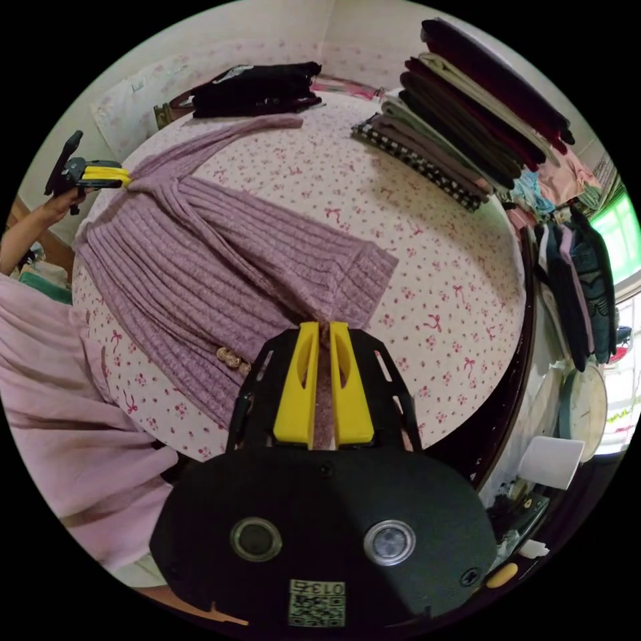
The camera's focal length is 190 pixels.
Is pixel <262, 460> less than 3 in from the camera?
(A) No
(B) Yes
B
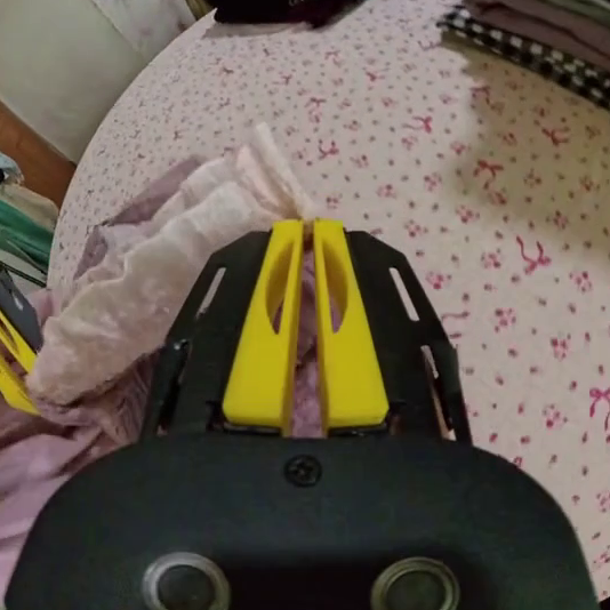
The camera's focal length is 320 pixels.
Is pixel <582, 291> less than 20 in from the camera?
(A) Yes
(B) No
A
